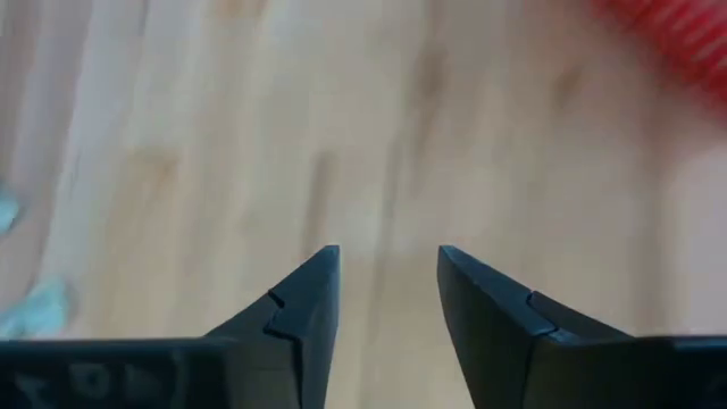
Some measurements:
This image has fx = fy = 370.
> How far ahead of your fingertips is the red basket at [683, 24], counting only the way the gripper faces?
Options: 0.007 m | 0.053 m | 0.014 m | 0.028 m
0.053 m
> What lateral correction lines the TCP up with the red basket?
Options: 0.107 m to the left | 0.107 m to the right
0.107 m to the right
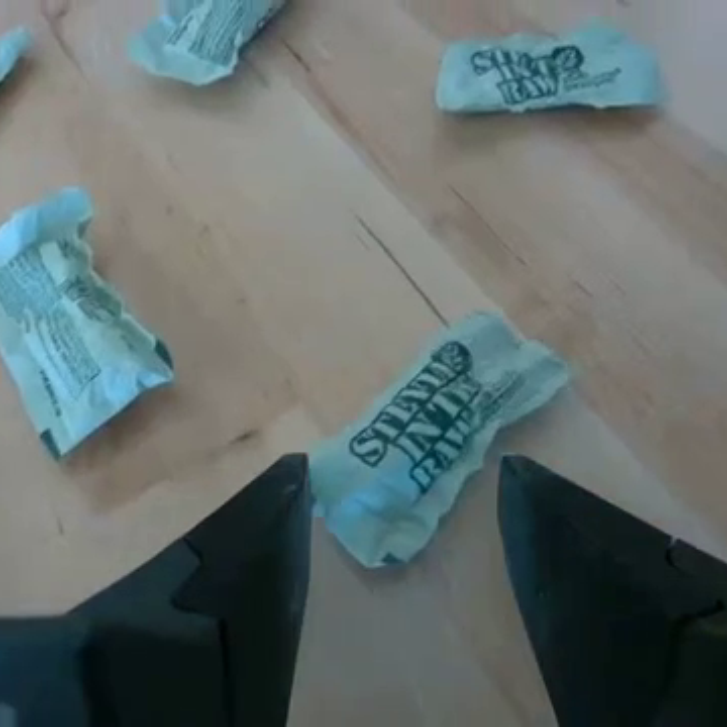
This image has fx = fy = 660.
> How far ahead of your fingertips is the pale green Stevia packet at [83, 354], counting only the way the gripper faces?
0.022 m
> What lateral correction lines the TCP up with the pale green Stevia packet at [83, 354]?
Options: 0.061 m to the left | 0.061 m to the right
0.061 m to the left
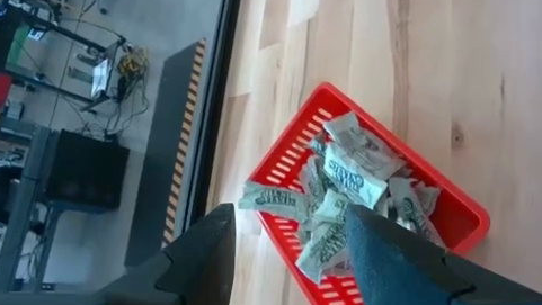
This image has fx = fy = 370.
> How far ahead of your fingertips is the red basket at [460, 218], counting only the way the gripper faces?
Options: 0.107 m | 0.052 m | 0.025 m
0.107 m
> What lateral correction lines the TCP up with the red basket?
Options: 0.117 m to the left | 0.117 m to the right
0.117 m to the right
